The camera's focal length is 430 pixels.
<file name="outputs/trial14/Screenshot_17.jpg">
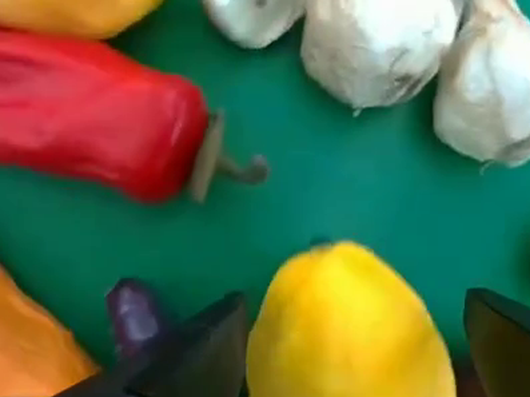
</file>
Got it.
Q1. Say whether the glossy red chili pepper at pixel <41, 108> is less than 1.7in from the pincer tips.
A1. Nope.

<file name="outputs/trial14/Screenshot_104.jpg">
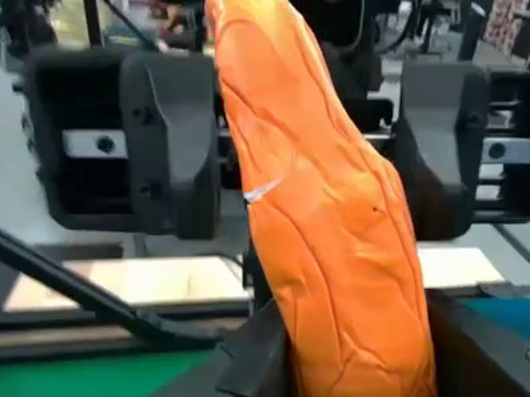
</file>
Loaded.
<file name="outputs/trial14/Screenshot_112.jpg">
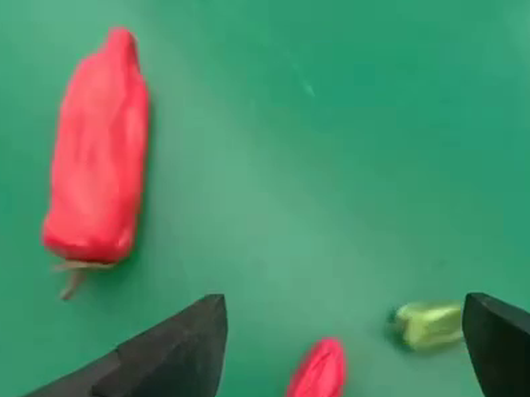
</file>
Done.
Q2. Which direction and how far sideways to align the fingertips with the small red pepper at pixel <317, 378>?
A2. 0.3in to the left.

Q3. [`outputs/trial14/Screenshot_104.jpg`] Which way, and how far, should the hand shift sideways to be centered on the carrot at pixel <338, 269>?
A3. 0.2in to the left.

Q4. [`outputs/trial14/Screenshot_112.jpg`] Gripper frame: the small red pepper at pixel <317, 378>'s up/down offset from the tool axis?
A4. 3.2in down.

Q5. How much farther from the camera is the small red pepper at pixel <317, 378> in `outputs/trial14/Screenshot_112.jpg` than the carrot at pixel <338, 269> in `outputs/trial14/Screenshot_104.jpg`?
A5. 4.9in.

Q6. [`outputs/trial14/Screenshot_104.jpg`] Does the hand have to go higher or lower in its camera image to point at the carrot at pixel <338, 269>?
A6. Up.

